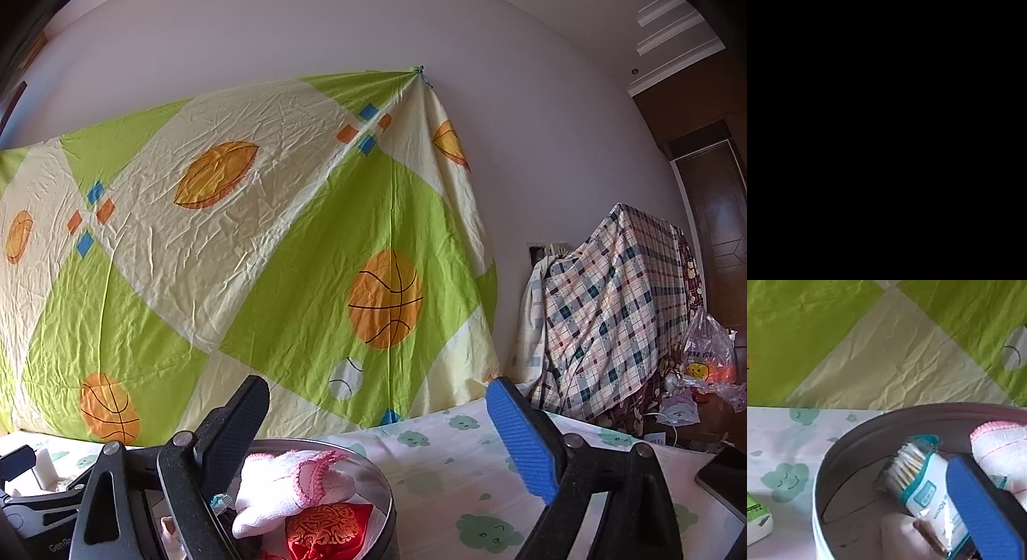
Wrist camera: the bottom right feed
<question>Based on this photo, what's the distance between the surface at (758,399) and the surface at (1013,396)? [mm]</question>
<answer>389 millimeters</answer>
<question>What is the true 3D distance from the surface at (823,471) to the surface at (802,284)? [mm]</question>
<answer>235 millimeters</answer>
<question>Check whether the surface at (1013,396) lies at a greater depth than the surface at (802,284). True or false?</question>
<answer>true</answer>
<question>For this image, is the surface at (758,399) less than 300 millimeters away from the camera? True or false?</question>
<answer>false</answer>
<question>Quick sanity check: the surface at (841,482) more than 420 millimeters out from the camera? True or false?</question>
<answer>false</answer>
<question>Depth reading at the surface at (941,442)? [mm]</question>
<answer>334 millimeters</answer>
